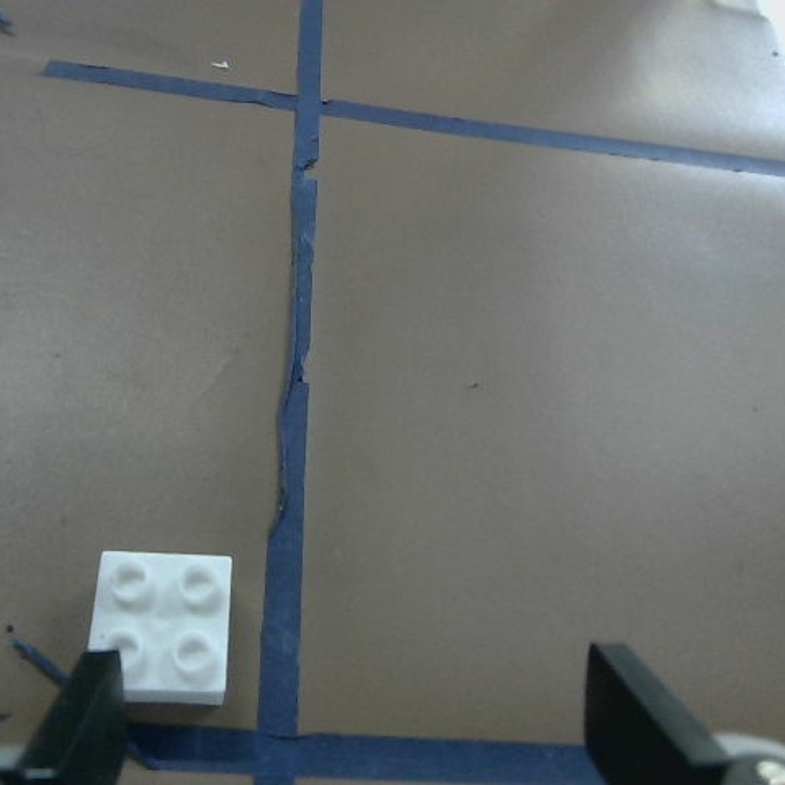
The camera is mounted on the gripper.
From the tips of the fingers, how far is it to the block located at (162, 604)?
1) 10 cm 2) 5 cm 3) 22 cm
2) 5 cm
